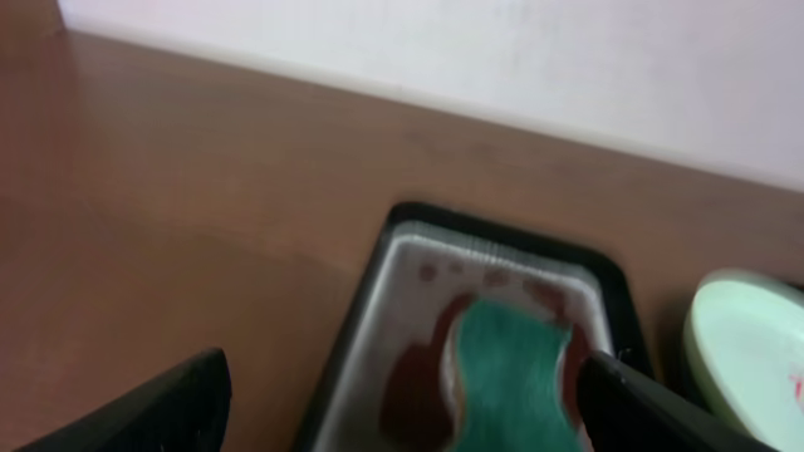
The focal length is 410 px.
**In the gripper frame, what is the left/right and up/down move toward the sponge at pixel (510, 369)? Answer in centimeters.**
The in-plane displacement from the gripper axis to the sponge at pixel (510, 369) amounts to 6.7cm to the right and 12.2cm down.

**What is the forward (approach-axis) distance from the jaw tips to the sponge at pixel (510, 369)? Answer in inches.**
It's 4.7in.

